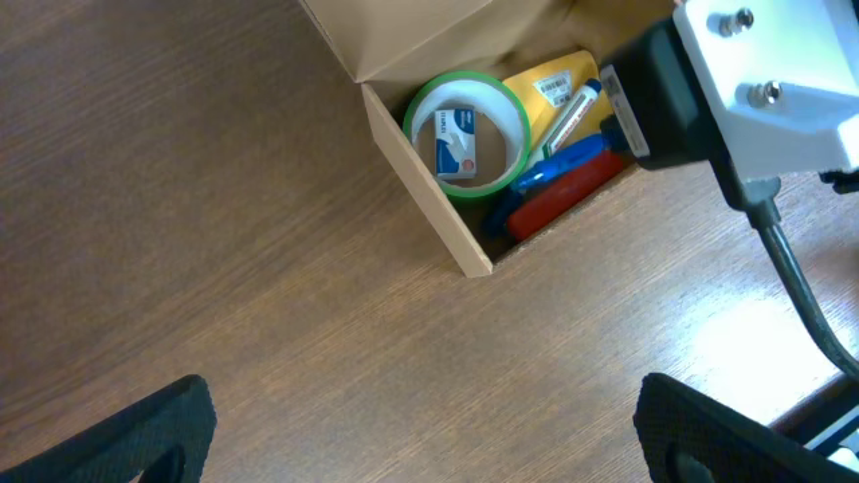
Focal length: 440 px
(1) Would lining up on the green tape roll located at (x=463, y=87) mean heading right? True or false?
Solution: true
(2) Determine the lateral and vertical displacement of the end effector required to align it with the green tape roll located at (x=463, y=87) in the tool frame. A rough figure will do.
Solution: right by 2 centimetres / up by 3 centimetres
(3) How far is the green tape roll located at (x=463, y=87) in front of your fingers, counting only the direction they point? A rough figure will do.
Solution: 26 centimetres
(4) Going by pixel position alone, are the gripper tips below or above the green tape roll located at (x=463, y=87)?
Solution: below
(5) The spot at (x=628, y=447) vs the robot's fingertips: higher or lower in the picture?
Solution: lower
